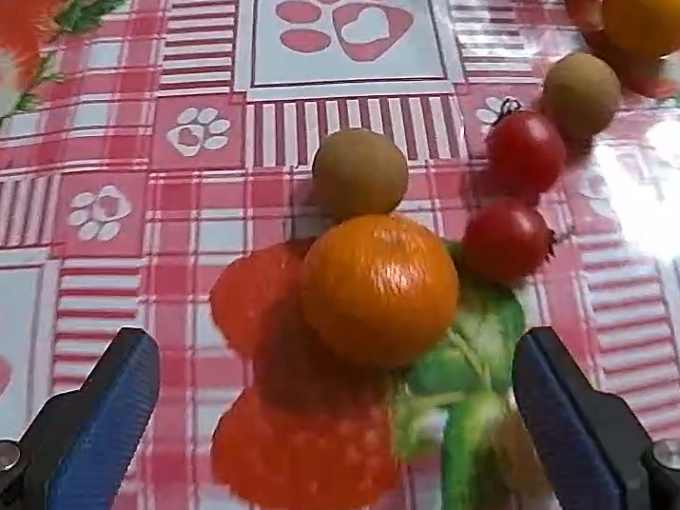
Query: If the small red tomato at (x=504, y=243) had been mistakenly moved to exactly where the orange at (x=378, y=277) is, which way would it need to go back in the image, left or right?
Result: Right.
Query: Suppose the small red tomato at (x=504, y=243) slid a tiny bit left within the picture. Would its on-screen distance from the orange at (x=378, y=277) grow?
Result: No.
